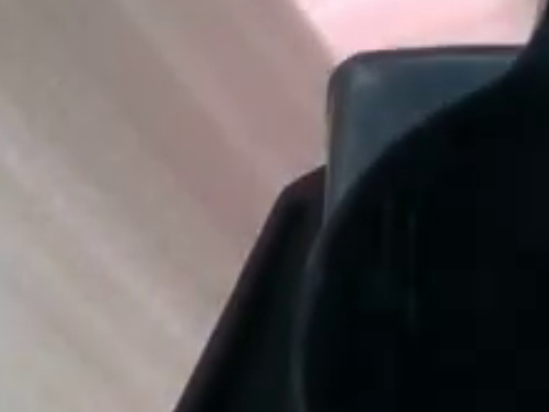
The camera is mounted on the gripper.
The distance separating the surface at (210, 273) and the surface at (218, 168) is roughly 0.057 metres.
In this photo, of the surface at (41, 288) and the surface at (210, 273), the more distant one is the surface at (210, 273).
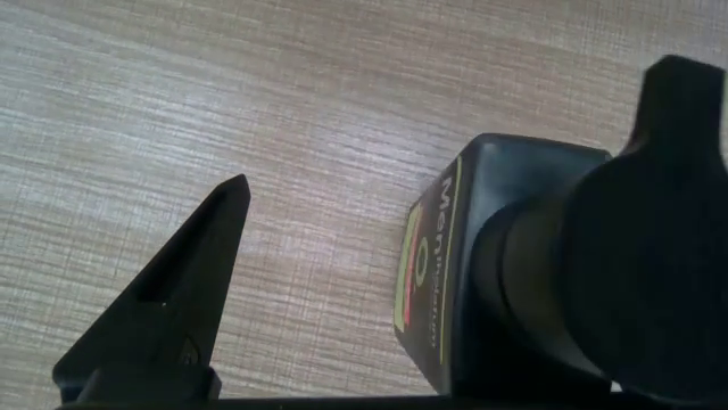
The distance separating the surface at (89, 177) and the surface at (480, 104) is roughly 0.197 metres.
